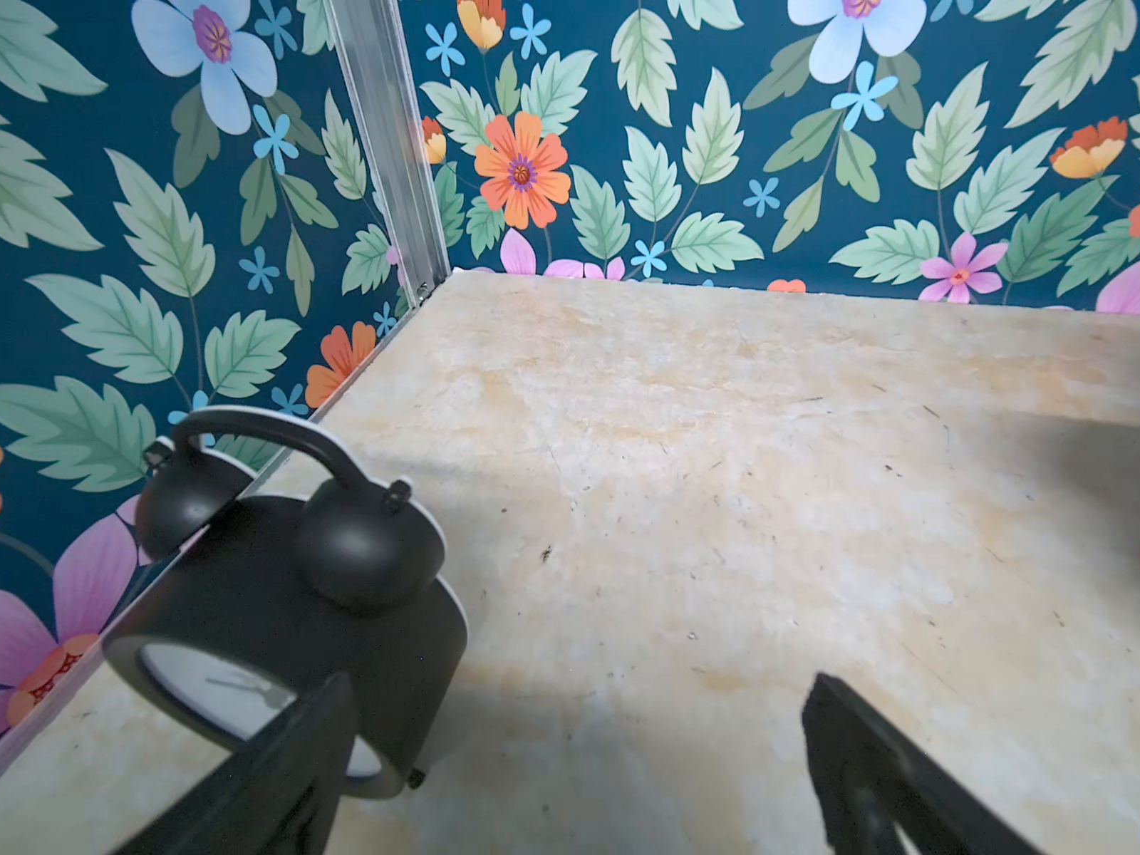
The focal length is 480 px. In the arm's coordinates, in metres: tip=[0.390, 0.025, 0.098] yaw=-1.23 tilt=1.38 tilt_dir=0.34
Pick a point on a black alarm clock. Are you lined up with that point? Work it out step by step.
Black alarm clock: pixel (303, 592)
Where the gripper would land, going straight down: (593, 840)
Offset right in the image ≈ -0.072 m
Offset up in the image ≈ 0.028 m
Image right, in the arm's axes = (cos(yaw), sin(yaw)) = (cos(-1.23), sin(-1.23)) = (0.334, -0.942)
Image up, in the arm's axes = (-sin(yaw), cos(yaw)) = (0.942, 0.334)
Move = offset right * image right + offset up * image up = -0.072 * (0.334, -0.942) + 0.028 * (0.942, 0.334) = (0.002, 0.077) m
Target = tip + move = (0.390, 0.025) + (0.002, 0.077) = (0.392, 0.102) m
Length of the move = sqrt(0.002^2 + 0.077^2) = 0.077 m
Lined up (within 0.02 m)? 0.077 >= 0.02, so no
